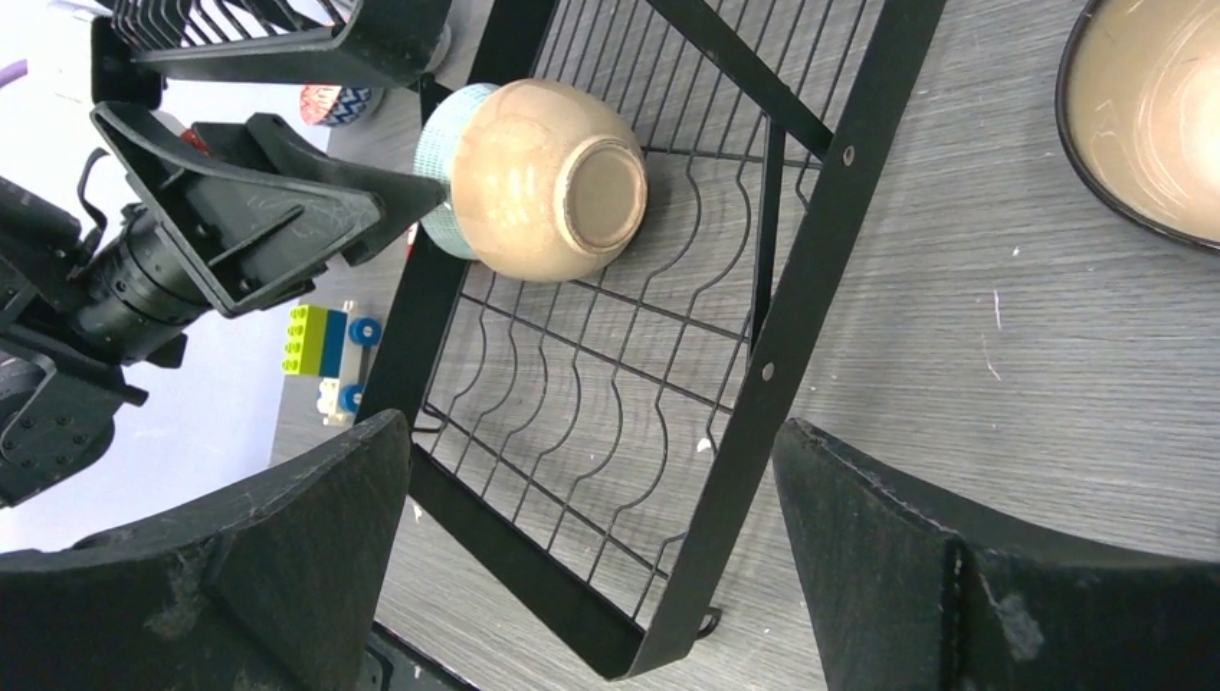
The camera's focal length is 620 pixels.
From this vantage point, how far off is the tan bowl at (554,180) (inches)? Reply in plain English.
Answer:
The estimated depth of the tan bowl at (554,180) from the camera is 12.0 inches.
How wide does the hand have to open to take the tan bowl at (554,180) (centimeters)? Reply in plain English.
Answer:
To fit around the tan bowl at (554,180), the fingers should spread 10.4 centimeters.
